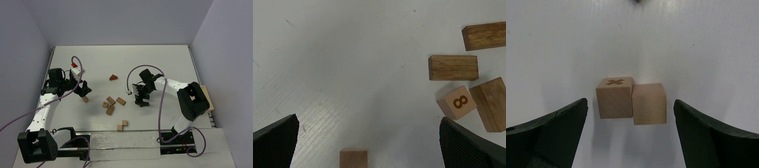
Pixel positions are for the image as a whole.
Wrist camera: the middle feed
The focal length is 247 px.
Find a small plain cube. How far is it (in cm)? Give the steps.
Position in the image: (353, 164)
Edges: (339, 164), (368, 164)
Apparent span = 368 - 339 = 29 px
Real span ≈ 3.1 cm
Depth = focal length × real span / apparent span = 247 × 3.1 / 29 = 26.4 cm
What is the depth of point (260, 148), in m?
0.105
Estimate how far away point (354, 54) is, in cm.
30.9
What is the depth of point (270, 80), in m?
0.295
